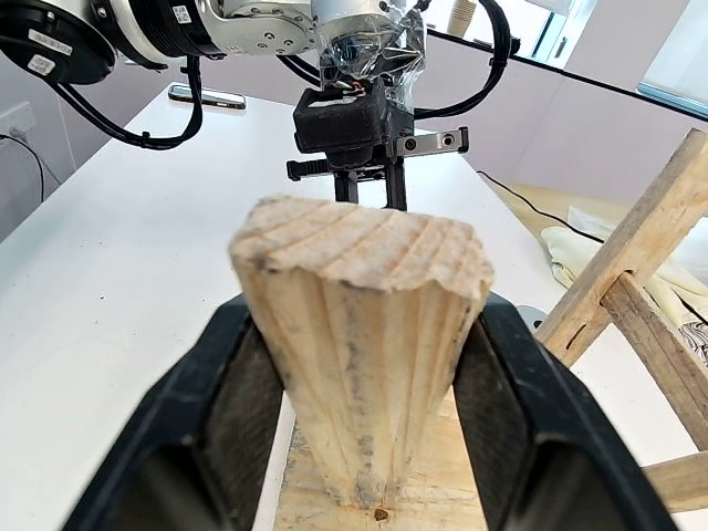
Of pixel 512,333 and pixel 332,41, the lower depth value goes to pixel 512,333.
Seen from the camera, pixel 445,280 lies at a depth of 0.062 metres.
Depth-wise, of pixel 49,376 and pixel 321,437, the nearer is pixel 321,437.
